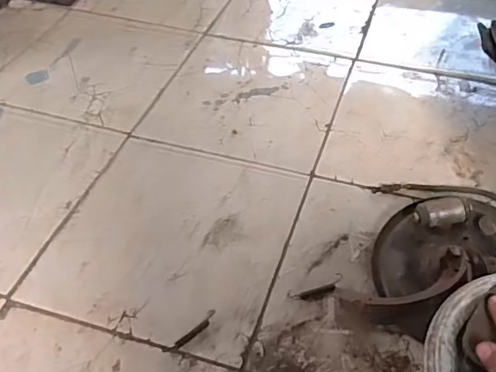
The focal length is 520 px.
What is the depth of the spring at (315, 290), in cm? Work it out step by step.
Endpoints: (289, 298), (342, 277)
Actual size ≈ 9.5 cm
Apparent size = √((342 - 289)² + (298 - 277)²) = 57 px
Distance from the camera = focal length × actual size / apparent size = 520 × 9.5 / 57 = 86.7 cm
